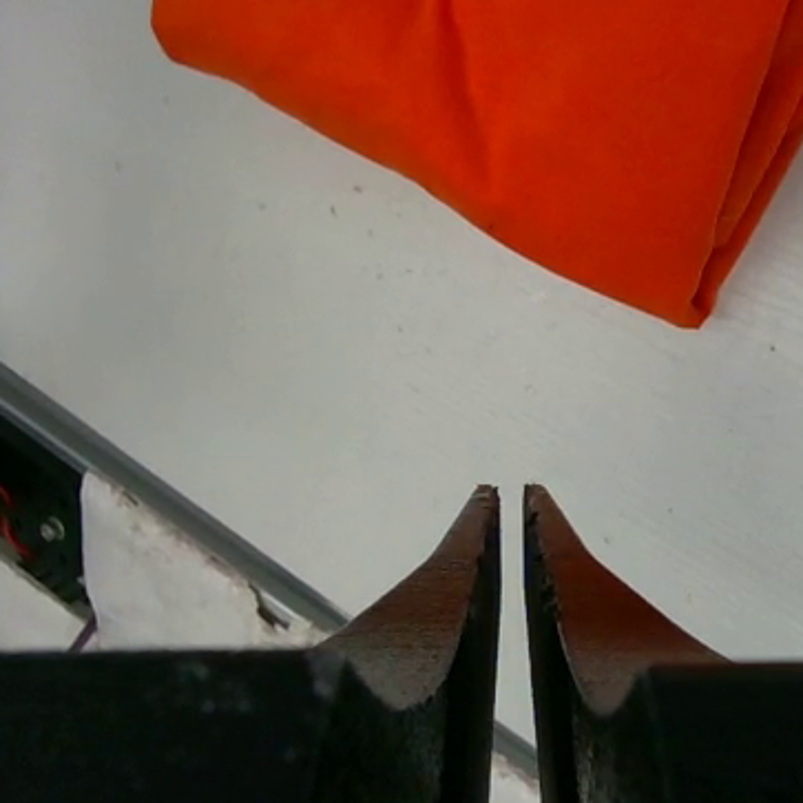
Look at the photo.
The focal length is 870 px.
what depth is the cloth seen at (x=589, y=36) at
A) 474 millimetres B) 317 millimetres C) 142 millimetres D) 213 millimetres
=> D
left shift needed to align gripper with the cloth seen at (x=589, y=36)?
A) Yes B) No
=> B
